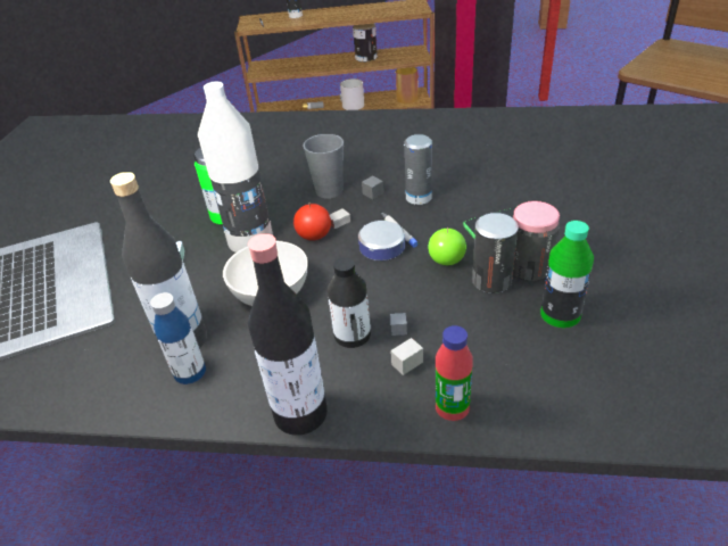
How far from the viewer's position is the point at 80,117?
5.471 ft

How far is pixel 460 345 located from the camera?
0.736m

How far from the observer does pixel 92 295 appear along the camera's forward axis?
1.059 meters

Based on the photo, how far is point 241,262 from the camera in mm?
1051

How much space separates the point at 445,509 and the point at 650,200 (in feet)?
2.731

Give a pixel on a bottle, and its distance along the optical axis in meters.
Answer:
[176,340], 0.845 meters

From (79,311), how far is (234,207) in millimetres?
317

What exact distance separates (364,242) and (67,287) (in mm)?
539

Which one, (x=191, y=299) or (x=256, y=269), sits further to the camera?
(x=191, y=299)

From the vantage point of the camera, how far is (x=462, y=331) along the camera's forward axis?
2.453ft

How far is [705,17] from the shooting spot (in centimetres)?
222.9

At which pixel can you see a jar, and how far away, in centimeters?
[535,239], 96.0 centimeters

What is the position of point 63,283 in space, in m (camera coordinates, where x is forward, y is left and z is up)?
(1.090, 0.544, -0.020)

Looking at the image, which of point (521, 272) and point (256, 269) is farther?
point (521, 272)

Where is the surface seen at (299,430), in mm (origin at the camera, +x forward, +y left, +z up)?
(813, 87, -212)

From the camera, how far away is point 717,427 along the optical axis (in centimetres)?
78.2

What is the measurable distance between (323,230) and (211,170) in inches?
9.03

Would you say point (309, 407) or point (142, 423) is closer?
point (309, 407)

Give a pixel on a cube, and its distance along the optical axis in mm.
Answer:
(372, 188), 1230 mm

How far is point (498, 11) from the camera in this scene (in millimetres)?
2285
